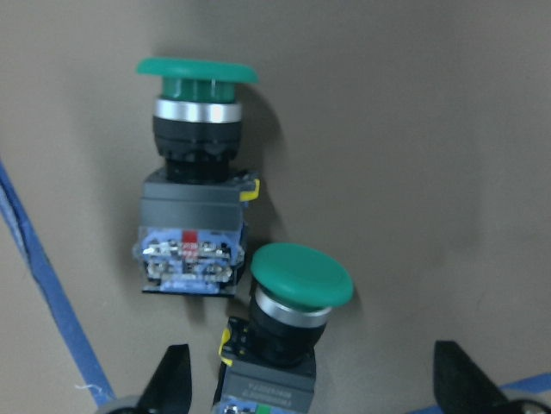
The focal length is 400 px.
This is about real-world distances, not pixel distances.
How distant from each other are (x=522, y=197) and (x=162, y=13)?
0.157m

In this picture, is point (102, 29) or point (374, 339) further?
point (374, 339)

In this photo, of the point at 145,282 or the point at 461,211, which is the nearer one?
the point at 145,282

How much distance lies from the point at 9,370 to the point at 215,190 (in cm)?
13.6

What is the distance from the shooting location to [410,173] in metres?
0.159

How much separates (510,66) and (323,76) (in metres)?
0.071

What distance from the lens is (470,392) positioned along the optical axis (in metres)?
0.117

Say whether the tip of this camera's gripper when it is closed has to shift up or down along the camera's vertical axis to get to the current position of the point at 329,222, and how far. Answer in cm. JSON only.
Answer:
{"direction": "up", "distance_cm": 5.2}

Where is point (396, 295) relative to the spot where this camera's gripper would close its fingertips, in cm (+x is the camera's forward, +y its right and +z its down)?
(1.1, 3.9, -2.0)

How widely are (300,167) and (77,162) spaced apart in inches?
3.46

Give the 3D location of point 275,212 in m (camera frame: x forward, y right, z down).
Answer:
(0.163, -0.001, 0.002)

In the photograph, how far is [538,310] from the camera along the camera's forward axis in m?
0.174

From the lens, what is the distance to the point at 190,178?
130mm

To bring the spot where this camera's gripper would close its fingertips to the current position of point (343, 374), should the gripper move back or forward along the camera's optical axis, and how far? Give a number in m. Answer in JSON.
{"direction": "forward", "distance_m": 0.021}

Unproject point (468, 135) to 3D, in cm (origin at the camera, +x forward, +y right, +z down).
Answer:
(15.6, 7.5, -2.8)

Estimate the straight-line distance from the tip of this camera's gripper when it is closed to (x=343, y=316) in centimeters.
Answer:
2.4

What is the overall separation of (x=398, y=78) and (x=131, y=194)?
113mm

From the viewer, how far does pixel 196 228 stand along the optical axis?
132 mm

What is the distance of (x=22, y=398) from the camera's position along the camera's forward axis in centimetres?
18.1

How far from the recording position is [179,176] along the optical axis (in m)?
0.131

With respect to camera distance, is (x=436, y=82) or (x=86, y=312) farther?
(x=86, y=312)

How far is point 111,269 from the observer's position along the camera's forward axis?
16.8cm

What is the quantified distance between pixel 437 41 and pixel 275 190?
82 mm

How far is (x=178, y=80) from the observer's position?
119 mm

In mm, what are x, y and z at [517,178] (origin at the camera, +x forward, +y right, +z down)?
(161, 97, -12)
